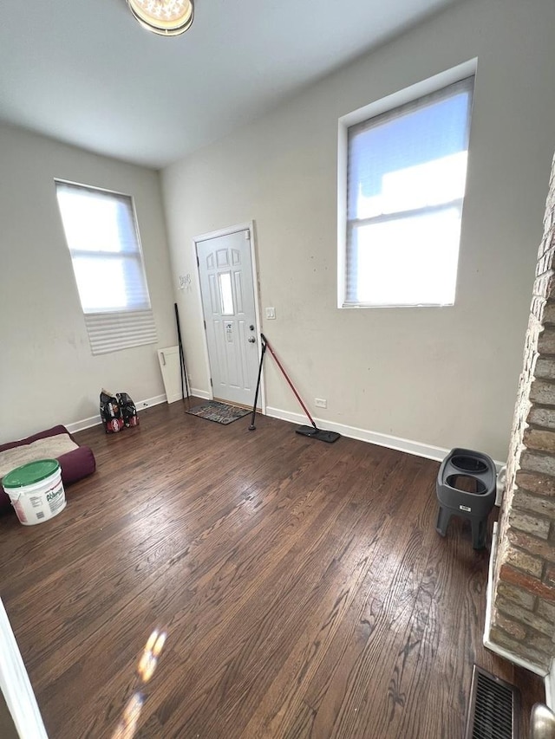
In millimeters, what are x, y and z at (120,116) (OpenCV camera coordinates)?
(-1374, -2222, 2564)

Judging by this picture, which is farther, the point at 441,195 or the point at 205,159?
the point at 205,159

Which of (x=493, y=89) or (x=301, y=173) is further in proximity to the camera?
(x=301, y=173)

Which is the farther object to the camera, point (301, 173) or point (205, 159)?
point (205, 159)

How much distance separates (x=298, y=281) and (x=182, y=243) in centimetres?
189

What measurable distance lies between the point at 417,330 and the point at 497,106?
137cm

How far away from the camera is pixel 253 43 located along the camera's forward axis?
1.93 m

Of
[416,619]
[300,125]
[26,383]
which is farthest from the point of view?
[26,383]

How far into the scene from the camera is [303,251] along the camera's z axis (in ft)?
8.79

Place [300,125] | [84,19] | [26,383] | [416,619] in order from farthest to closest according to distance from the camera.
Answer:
[26,383] > [300,125] > [84,19] > [416,619]

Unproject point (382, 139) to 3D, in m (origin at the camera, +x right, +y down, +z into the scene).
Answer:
(0.81, -1.77, 2.25)

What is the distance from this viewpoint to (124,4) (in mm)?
1623

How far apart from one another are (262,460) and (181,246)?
2914 millimetres

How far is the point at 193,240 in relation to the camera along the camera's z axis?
359 centimetres

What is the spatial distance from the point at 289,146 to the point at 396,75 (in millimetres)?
916

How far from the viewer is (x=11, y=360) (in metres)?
2.82

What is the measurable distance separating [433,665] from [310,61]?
348cm

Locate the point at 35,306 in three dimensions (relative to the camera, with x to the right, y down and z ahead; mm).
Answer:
(-2427, -634, 2926)

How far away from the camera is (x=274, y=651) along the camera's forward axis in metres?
1.14

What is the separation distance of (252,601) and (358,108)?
320cm

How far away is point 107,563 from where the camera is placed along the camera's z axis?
62.1 inches

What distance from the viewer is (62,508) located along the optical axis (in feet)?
6.59

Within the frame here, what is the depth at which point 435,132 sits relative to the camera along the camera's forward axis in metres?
2.03
